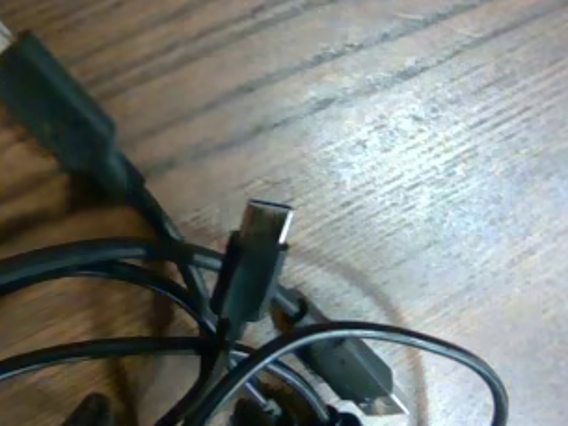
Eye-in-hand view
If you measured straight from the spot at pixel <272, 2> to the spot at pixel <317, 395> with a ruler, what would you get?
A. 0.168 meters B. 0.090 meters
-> B. 0.090 meters
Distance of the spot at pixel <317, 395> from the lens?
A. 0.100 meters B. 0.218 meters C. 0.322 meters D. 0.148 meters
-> D. 0.148 meters
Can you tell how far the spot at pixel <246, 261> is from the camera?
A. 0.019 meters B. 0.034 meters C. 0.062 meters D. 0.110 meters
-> D. 0.110 meters
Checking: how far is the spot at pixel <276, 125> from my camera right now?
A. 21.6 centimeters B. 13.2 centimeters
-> B. 13.2 centimeters
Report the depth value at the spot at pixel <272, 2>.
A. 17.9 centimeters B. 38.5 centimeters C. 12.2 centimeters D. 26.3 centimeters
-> C. 12.2 centimeters
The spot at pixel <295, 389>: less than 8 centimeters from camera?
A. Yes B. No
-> B. No
